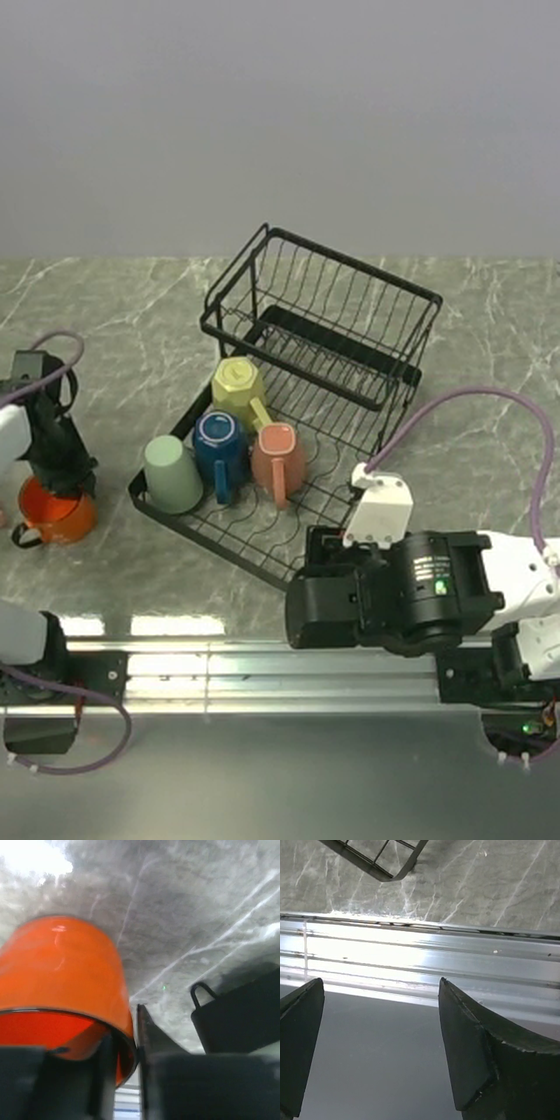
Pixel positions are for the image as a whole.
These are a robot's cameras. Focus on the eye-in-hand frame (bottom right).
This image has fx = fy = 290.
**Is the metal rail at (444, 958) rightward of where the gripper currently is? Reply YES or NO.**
YES

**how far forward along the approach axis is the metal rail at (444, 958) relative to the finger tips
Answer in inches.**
Roughly 4.9 inches

